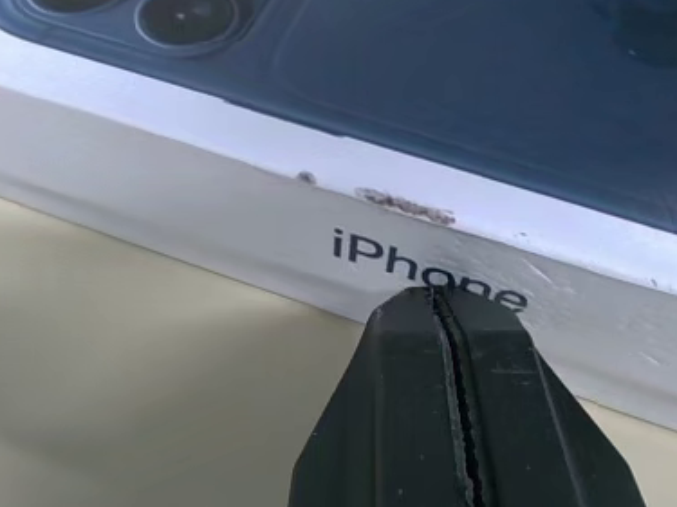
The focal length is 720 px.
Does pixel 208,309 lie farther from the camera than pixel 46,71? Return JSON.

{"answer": true}

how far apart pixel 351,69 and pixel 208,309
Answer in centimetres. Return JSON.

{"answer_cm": 5.2}

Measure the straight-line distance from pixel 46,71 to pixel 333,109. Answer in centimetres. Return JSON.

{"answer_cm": 4.1}

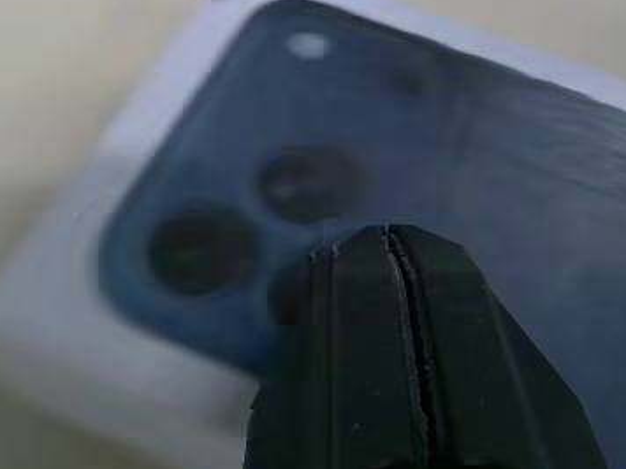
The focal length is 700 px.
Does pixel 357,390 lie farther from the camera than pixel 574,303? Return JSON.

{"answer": false}

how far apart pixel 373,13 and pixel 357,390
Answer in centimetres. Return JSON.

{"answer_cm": 9.0}

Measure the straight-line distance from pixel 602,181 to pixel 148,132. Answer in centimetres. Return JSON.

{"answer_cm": 7.7}

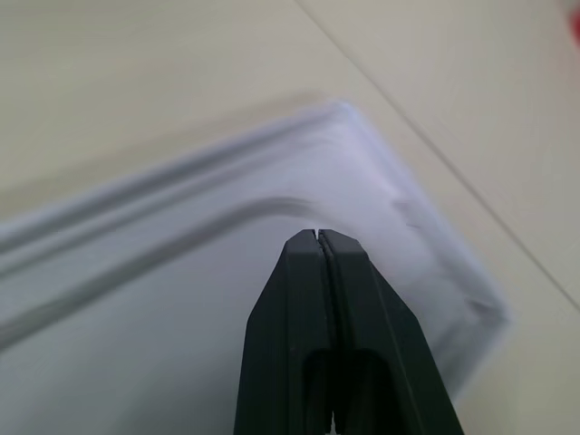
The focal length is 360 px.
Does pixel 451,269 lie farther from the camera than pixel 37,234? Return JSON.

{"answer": true}

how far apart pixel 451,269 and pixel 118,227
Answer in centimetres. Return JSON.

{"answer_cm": 11.6}

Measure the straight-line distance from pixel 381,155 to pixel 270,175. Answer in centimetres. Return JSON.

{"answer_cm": 5.5}

